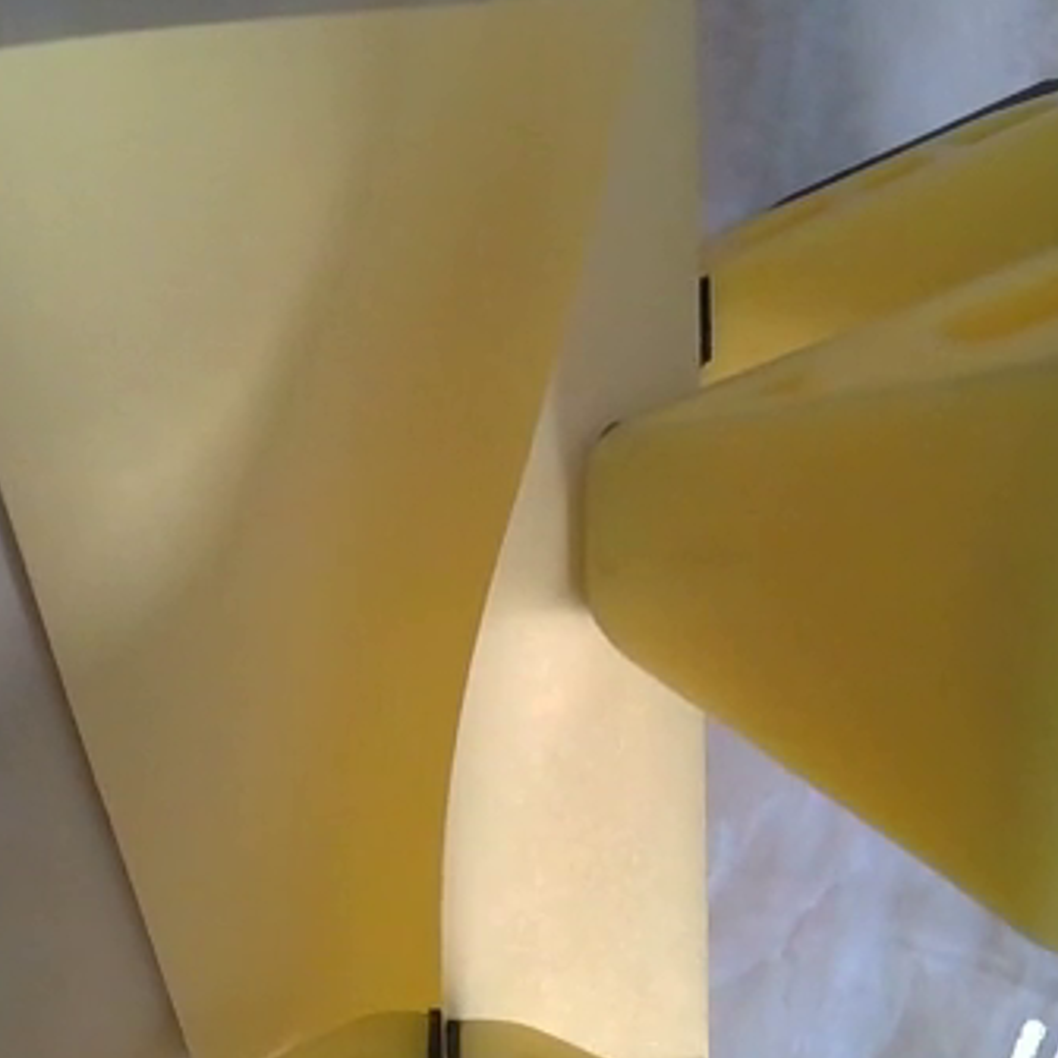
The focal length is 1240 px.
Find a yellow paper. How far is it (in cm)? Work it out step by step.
Pixel: (256, 262)
Edges: (278, 19), (443, 965)
Apparent span = √((443 - 278)² + (965 - 19)²) = 960 px
Real span ≈ 7.9 cm
Depth = focal length · real span / apparent span = 1240 · 7.9 / 960 = 10.2 cm
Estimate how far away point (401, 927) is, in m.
0.111
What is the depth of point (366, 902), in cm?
10.9
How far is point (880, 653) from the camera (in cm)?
6.9
